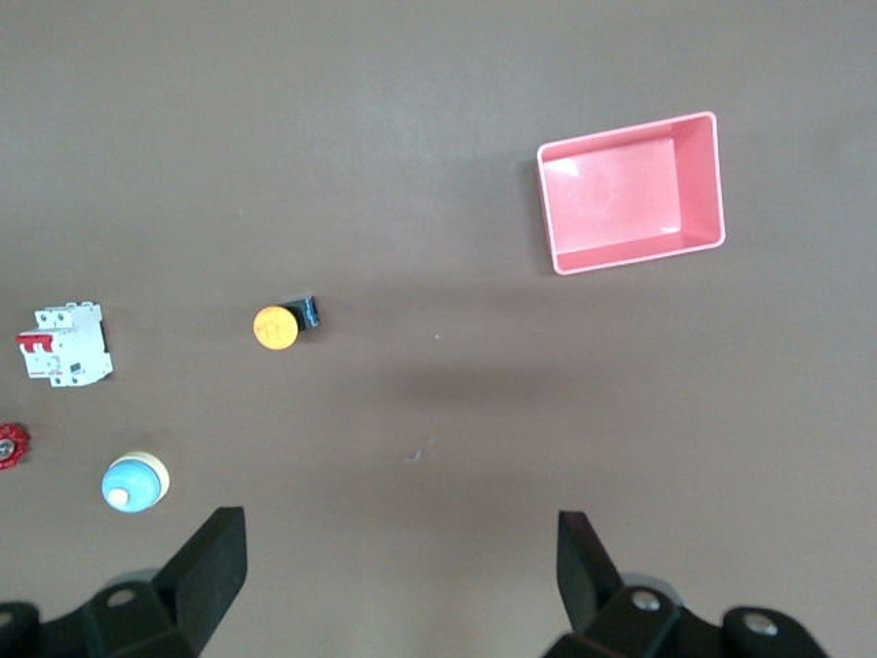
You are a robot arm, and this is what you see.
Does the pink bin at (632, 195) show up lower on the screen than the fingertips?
no
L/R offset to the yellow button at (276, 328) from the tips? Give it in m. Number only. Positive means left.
0.132
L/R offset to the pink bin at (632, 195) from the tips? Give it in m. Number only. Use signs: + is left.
-0.195
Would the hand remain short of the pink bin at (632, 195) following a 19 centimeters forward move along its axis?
yes
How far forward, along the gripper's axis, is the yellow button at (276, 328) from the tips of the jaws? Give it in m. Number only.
0.309
